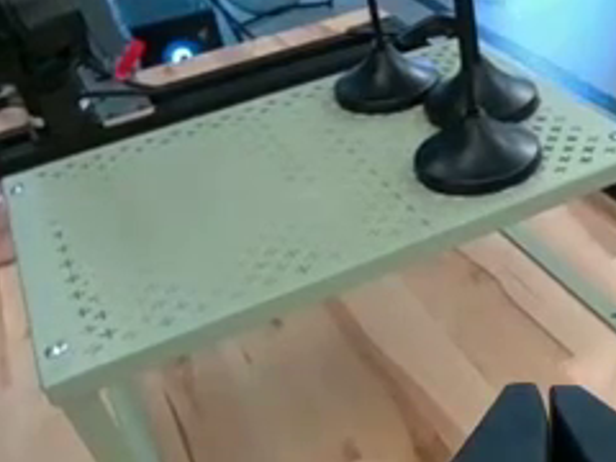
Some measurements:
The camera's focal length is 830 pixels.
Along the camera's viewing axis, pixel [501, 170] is 41.9 centimetres out.
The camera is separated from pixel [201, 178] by 50.1 centimetres.
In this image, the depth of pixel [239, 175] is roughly 49.4 centimetres.
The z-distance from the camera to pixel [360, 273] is 39.5 centimetres.
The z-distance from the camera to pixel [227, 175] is 49.7 centimetres.
